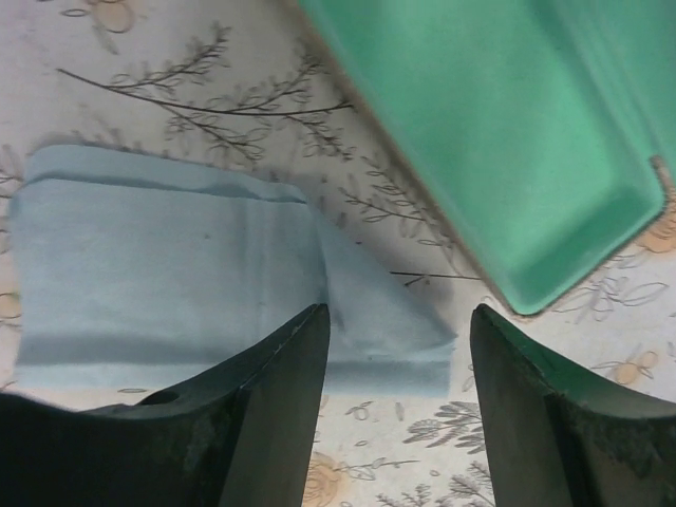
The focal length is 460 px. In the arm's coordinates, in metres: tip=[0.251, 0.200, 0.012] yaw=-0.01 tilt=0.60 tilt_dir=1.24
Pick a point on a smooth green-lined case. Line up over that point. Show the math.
Smooth green-lined case: at (528, 94)
Where the gripper would land: (394, 306)
Error right in the image ≈ 0.043 m
Error up in the image ≈ 0.068 m
Image right, in the arm's axes = (cos(yaw), sin(yaw)) = (cos(-0.01), sin(-0.01)) = (1.000, -0.010)
Image up, in the arm's axes = (-sin(yaw), cos(yaw)) = (0.010, 1.000)
Move = error right * image right + error up * image up = 0.043 * (1.000, -0.010) + 0.068 * (0.010, 1.000) = (0.044, 0.068) m
Target = tip + move = (0.251, 0.200) + (0.044, 0.068) = (0.295, 0.268) m
Distance to move = sqrt(0.044^2 + 0.068^2) = 0.081 m
Lined up before moving (within 0.02 m)? 0.081 >= 0.02, so no
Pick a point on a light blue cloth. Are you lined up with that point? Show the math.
Light blue cloth: at (176, 254)
Where the gripper would land: (394, 306)
Error right in the image ≈ -0.066 m
Error up in the image ≈ 0.023 m
Image right, in the arm's axes = (cos(yaw), sin(yaw)) = (cos(-0.01), sin(-0.01)) = (1.000, -0.010)
Image up, in the arm's axes = (-sin(yaw), cos(yaw)) = (0.010, 1.000)
Move = error right * image right + error up * image up = -0.066 * (1.000, -0.010) + 0.023 * (0.010, 1.000) = (-0.066, 0.024) m
Target = tip + move = (0.251, 0.200) + (-0.066, 0.024) = (0.185, 0.224) m
Distance to move = sqrt((-0.066)^2 + 0.024^2) = 0.070 m
Lined up (within 0.02 m)? 0.070 >= 0.02, so no
